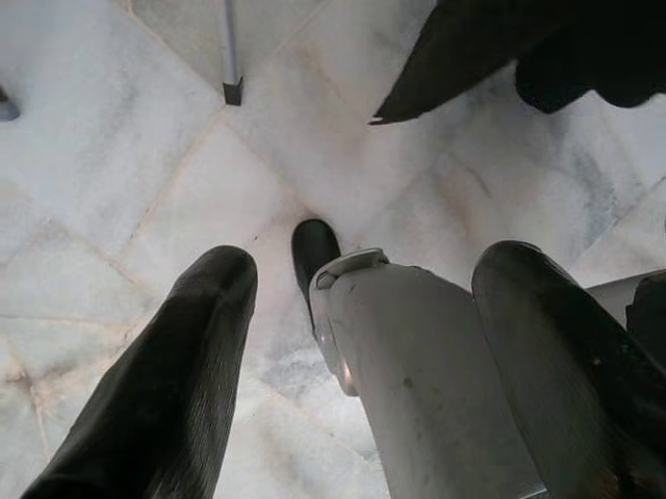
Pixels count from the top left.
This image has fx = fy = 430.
1. Give me the range from the camera to the marble floor @ (116, 156).
A) 59.6cm
B) 31.5cm
C) 112.6cm
A)
2. Depth ordering question: pixel (600, 228) in front of pixel (546, 331) relative to the camera?
A) No
B) Yes
A)
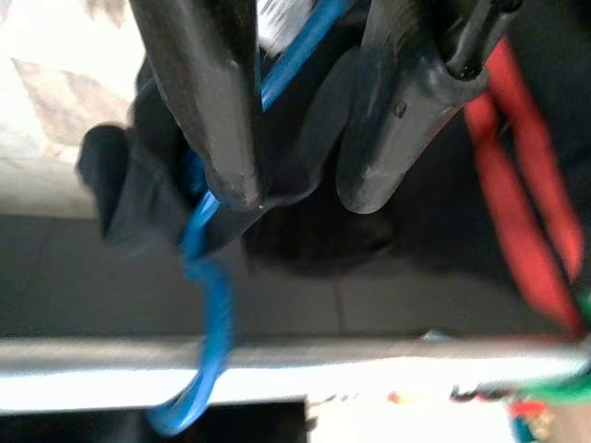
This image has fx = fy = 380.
3. Give me the range from the camera to pixel (399, 20).
A) 12.4cm
B) 6.1cm
B)
4. Depth ordering question: pixel (375, 168) in front of pixel (445, 29) relative to the camera?
A) No
B) Yes
A)
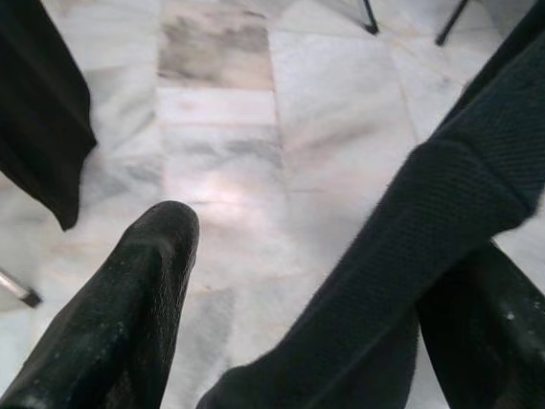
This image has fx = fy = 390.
5. Give me the range from the camera to the shirt @ (422, 257).
A) 14.4cm
B) 21.0cm
C) 9.8cm
D) 6.7cm
D)
6. Depth ordering question: pixel (448, 177) in front of pixel (111, 220) relative to the camera?
A) Yes
B) No
A)
